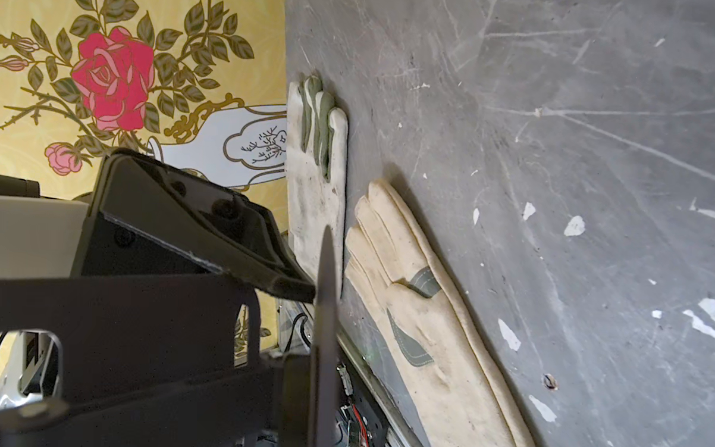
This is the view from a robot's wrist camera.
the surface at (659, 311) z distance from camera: 8.6 in
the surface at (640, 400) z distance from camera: 9.1 in
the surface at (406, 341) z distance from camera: 15.6 in
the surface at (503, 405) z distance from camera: 11.8 in
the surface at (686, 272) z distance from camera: 8.2 in
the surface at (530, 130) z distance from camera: 10.3 in
